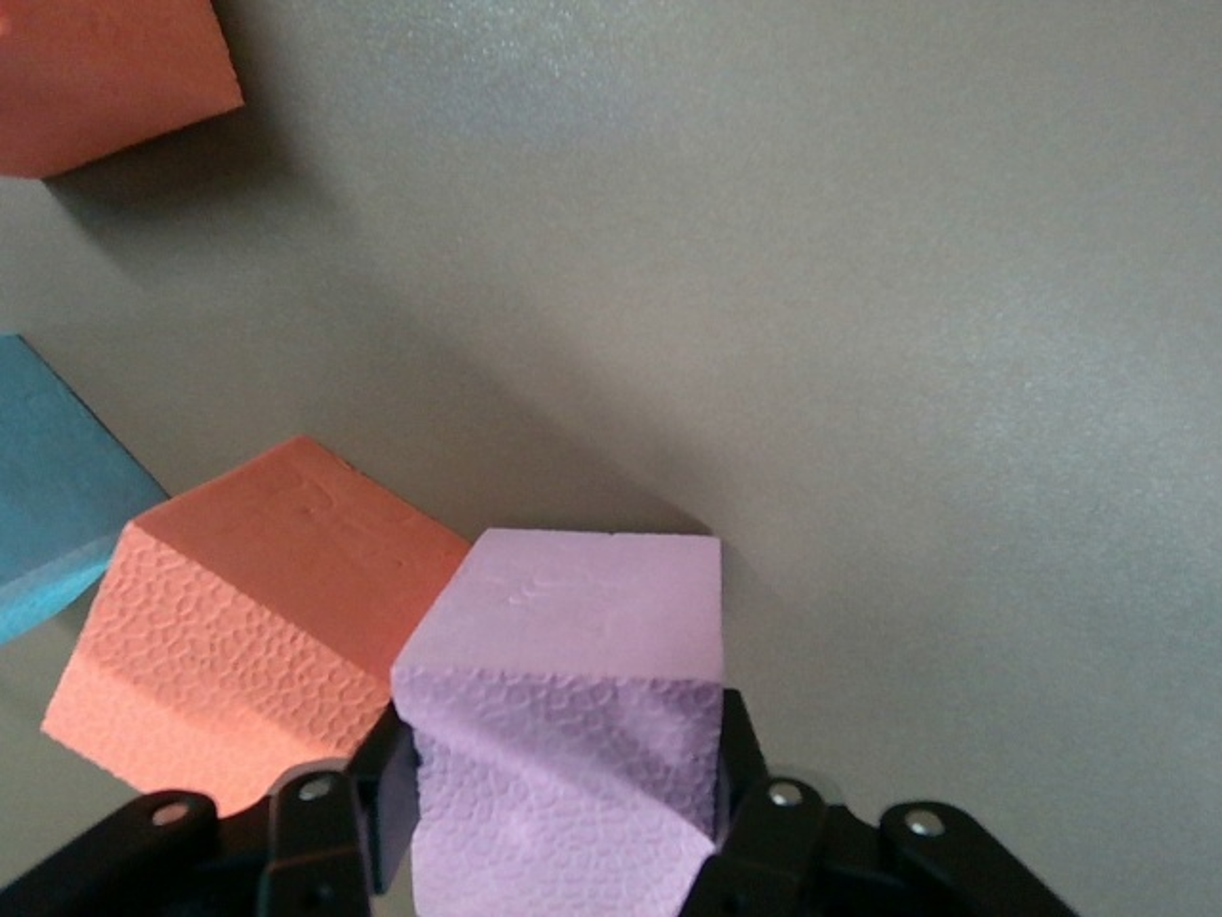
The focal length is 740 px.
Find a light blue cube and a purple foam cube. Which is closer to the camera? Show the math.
Light blue cube: pixel (73, 486), depth ≈ 18.7 cm
Purple foam cube: pixel (558, 679), depth ≈ 12.6 cm
Compare the depths: 12.6 < 18.7
Answer: purple foam cube
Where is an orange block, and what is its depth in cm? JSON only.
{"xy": [260, 600], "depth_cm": 14.4}
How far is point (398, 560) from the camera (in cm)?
18.5
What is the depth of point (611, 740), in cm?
12.8
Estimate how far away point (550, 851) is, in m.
0.136
